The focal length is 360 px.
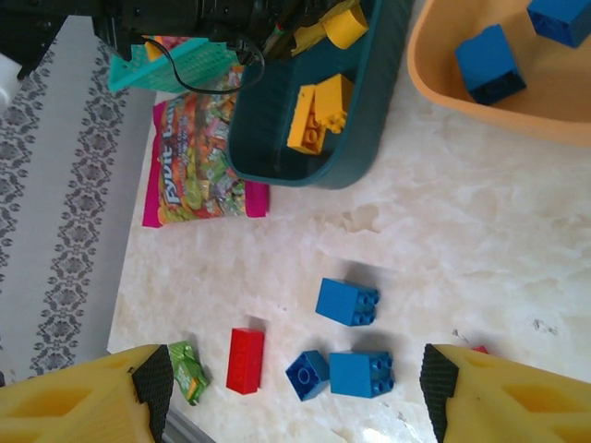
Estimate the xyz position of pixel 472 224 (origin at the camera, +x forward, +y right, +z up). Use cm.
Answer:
(27.1, 13.2, 0.1)

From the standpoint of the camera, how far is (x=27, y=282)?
24.64 inches

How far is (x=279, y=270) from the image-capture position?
401 millimetres

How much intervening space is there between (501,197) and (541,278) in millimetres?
62

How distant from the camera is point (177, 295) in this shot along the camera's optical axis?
535 millimetres

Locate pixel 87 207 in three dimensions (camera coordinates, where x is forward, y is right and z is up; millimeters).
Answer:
(688, -397, 35)

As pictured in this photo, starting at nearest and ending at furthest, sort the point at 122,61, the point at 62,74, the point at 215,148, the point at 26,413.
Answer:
the point at 26,413 < the point at 215,148 < the point at 122,61 < the point at 62,74

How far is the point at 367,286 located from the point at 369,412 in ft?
0.341

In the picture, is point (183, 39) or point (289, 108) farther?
point (183, 39)

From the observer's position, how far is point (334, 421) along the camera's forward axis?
32.3cm

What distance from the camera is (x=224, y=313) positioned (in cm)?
45.4

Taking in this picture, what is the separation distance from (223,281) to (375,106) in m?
0.283

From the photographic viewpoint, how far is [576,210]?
0.750ft

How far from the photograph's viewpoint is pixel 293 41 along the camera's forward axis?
30.8 centimetres

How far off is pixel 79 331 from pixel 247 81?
590mm

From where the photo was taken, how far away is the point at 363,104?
11.44 inches

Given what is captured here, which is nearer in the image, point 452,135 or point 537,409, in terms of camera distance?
point 537,409

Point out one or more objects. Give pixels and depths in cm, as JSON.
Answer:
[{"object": "small green toy", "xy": [187, 372], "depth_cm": 45.4}]
